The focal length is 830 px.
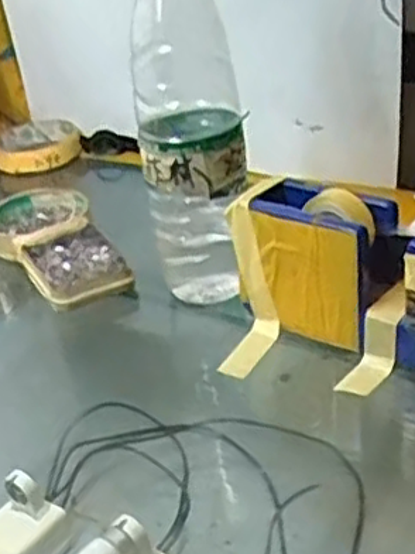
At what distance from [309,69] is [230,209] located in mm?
209

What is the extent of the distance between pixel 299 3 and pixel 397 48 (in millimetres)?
79

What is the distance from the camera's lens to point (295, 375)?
0.772 metres

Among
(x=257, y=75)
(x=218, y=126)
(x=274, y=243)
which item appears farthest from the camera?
(x=257, y=75)

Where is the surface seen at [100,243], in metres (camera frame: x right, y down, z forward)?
(-0.082, -0.024, 0.649)

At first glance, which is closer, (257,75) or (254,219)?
(254,219)

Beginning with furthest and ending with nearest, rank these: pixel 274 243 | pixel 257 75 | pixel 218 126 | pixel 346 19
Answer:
pixel 257 75, pixel 346 19, pixel 218 126, pixel 274 243

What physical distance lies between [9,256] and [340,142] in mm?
284

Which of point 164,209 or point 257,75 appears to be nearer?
point 164,209

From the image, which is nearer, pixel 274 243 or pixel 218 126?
pixel 274 243

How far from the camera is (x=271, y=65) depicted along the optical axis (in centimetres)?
69.6

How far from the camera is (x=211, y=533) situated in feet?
1.998

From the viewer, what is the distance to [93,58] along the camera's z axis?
0.859 meters

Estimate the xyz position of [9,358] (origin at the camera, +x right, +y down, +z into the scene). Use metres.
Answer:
(-0.202, 0.084, 0.849)

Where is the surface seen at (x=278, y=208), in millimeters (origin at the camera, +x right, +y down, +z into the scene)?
(42, -39, 493)

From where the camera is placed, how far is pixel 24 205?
0.729 m

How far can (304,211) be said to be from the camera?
1.595 ft

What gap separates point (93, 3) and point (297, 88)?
243mm

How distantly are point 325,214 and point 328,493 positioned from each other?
249 mm

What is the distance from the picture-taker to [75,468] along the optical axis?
0.661m

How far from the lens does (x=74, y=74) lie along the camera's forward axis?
34.66 inches

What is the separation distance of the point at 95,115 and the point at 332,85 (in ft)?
1.023

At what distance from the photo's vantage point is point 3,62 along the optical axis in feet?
2.946
